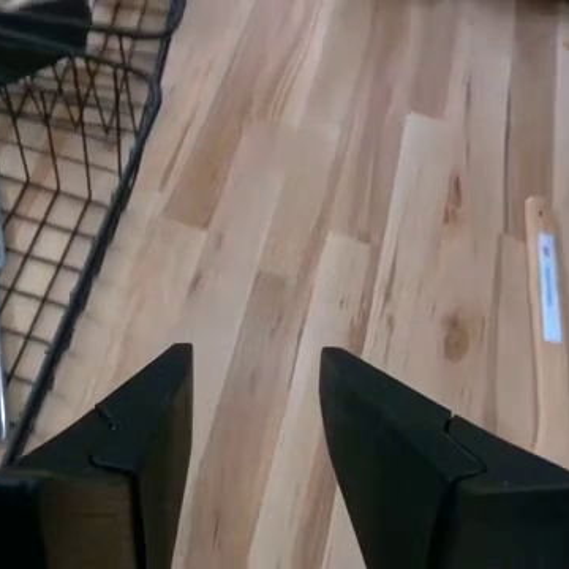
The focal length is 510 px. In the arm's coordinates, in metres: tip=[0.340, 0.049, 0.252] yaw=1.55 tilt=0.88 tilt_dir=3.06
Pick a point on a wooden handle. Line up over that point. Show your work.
Wooden handle: at (558, 444)
Where the gripper would land: (199, 513)
Offset right in the picture ≈ 0.243 m
Offset up in the picture ≈ 0.044 m
Picture right, in the arm's axes = (cos(yaw), sin(yaw)) = (cos(1.55), sin(1.55)) = (0.021, 1.000)
Picture up, in the arm's axes = (-sin(yaw), cos(yaw)) = (-1.000, 0.021)
Move = offset right × picture right + offset up × picture up = 0.243 × (0.021, 1.000) + 0.044 × (-1.000, 0.021) = (-0.039, 0.244) m
New position = tip + move = (0.340, 0.049) + (-0.039, 0.244) = (0.301, 0.293) m
Length of the move = √((-0.039)² + 0.244²) = 0.247 m
Lined up already (within 0.02 m)? 0.247 ≥ 0.02, so no
